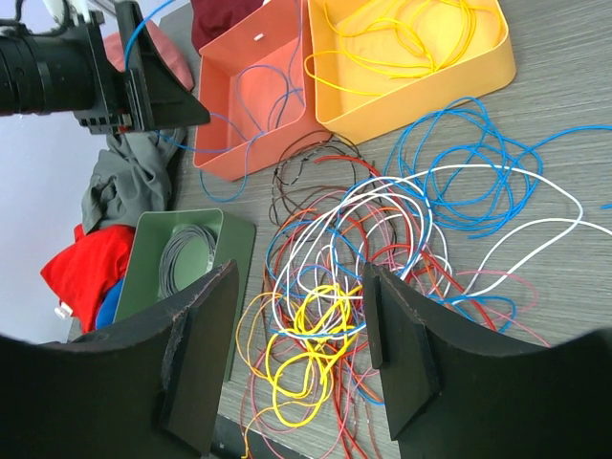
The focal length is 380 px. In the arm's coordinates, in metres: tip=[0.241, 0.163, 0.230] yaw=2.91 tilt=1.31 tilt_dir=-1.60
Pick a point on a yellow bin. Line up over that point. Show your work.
Yellow bin: at (389, 102)
Going straight down, the gripper lands at: (456, 327)
Offset right in the picture ≈ -0.017 m
Offset up in the picture ≈ 0.199 m
Picture right, in the arm's axes = (cos(yaw), sin(yaw)) = (cos(2.91), sin(2.91)) = (-0.973, 0.230)
Picture up, in the arm's axes = (-sin(yaw), cos(yaw)) = (-0.230, -0.973)
Move = offset right × picture right + offset up × picture up = -0.017 × (-0.973, 0.230) + 0.199 × (-0.230, -0.973) = (-0.029, -0.198) m
Goal = tip + move = (0.241, 0.163) + (-0.029, -0.198) = (0.212, -0.035) m
Length of the move = √((-0.029)² + (-0.198)²) = 0.200 m
Lined up to begin with (within 0.02 m)? 0.200 ≥ 0.02, so no
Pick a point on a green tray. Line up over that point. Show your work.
Green tray: at (234, 231)
Going straight down, the gripper lands at: (456, 327)
Offset right in the picture ≈ -0.224 m
Offset up in the picture ≈ 0.120 m
Picture right, in the arm's axes = (cos(yaw), sin(yaw)) = (cos(2.91), sin(2.91)) = (-0.973, 0.230)
Picture up, in the arm's axes = (-sin(yaw), cos(yaw)) = (-0.230, -0.973)
Move = offset right × picture right + offset up × picture up = -0.224 × (-0.973, 0.230) + 0.120 × (-0.230, -0.973) = (0.190, -0.168) m
Goal = tip + move = (0.241, 0.163) + (0.190, -0.168) = (0.431, -0.005) m
Length of the move = √(0.190² + (-0.168)²) = 0.254 m
Lined up to begin with (within 0.02 m)? 0.254 ≥ 0.02, so no
